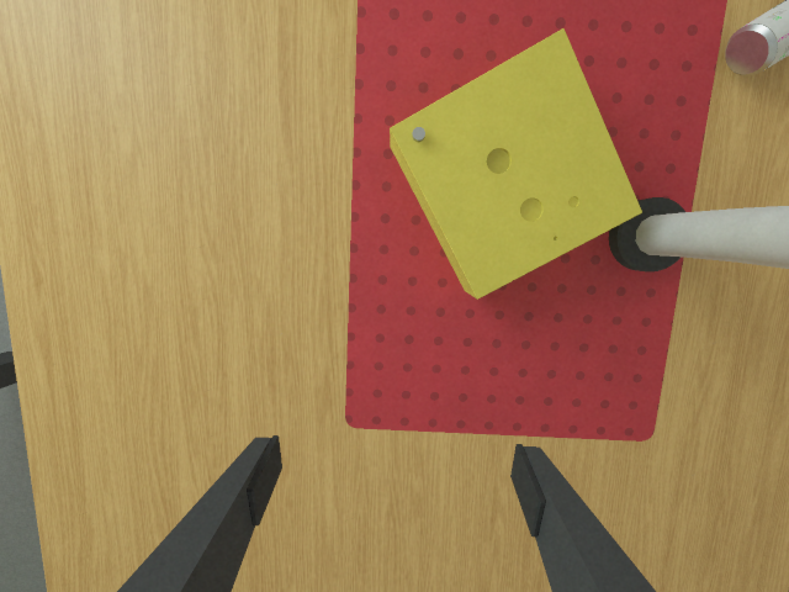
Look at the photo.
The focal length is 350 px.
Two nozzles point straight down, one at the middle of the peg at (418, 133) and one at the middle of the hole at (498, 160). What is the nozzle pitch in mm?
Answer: 87 mm
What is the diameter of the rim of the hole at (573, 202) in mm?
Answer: 12 mm
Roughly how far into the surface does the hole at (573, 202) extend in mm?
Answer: 3 mm
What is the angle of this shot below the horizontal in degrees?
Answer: 82°
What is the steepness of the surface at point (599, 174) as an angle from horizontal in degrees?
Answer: 0°
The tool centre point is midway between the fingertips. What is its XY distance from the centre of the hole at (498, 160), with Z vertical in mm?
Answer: 176 mm
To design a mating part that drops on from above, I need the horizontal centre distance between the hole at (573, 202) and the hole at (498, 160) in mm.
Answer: 91 mm
